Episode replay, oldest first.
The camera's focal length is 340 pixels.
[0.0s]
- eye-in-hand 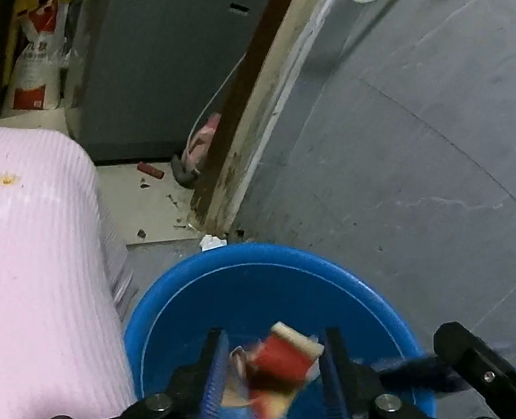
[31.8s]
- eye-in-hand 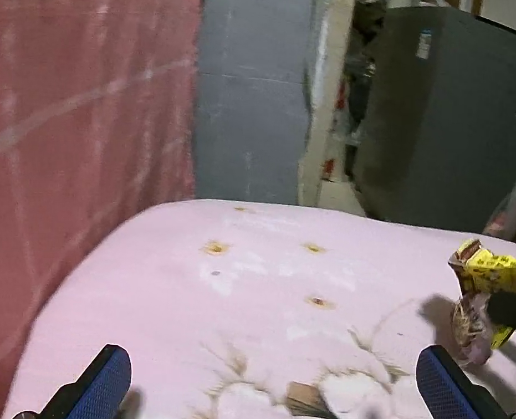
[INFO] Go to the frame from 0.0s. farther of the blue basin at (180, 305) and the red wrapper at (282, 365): the blue basin
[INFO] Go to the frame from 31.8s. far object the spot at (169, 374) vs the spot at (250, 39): the spot at (250, 39)
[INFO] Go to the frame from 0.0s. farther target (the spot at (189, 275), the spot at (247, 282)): the spot at (247, 282)
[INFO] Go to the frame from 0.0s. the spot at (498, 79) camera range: 0.446 metres
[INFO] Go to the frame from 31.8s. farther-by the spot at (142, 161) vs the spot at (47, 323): 0.187 metres
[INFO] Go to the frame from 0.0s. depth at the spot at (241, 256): 0.321 metres
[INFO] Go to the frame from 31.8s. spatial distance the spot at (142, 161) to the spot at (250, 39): 0.317 metres
